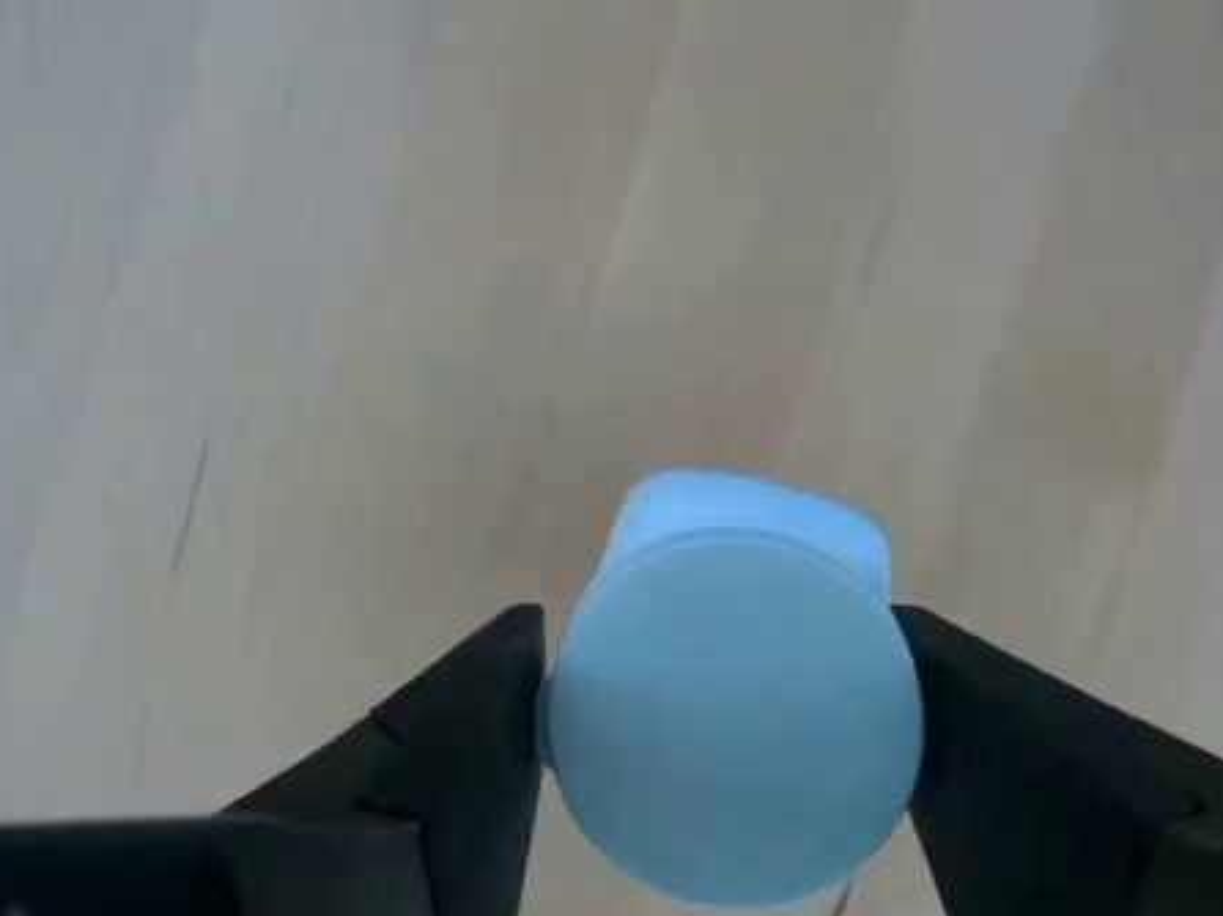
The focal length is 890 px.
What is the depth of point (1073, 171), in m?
0.207
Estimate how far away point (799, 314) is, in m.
0.200
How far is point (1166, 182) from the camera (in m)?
0.210
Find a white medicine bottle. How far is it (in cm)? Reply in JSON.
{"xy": [730, 719], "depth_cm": 9.3}
